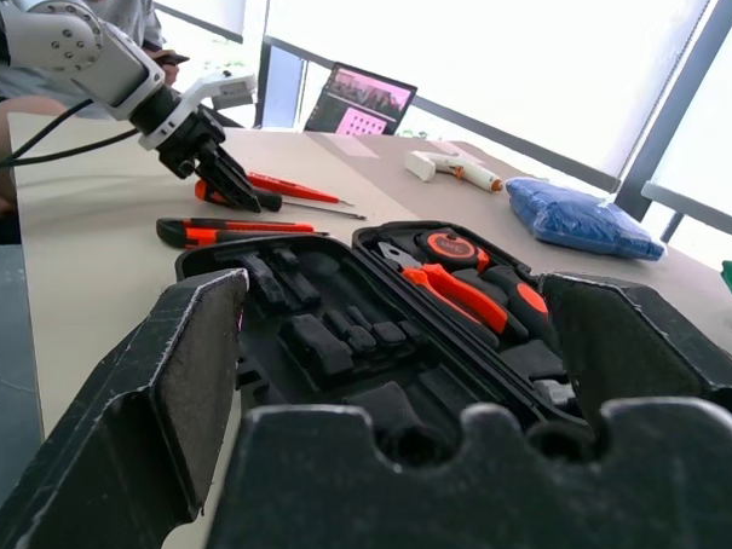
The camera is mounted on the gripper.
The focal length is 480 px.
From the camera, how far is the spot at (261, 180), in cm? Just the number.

50.0

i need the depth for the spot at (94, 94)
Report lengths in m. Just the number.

0.370

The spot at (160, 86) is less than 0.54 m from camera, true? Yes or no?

yes

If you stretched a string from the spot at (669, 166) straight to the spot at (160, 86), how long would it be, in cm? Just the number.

80.4

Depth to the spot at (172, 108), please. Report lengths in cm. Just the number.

40.1

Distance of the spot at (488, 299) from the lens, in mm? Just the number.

361

